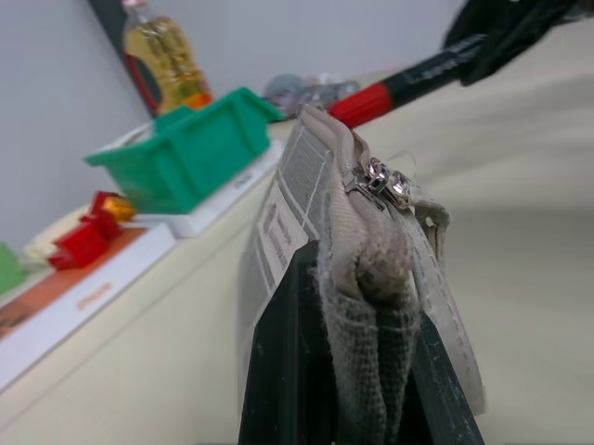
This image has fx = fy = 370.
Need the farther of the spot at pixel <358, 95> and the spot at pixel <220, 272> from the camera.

the spot at pixel <220, 272>

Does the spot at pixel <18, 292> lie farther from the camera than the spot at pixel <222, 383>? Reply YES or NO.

YES

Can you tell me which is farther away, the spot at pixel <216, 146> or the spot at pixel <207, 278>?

the spot at pixel <216, 146>

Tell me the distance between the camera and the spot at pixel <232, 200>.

39.3 centimetres

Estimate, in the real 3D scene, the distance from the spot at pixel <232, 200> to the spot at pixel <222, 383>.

23.9 centimetres

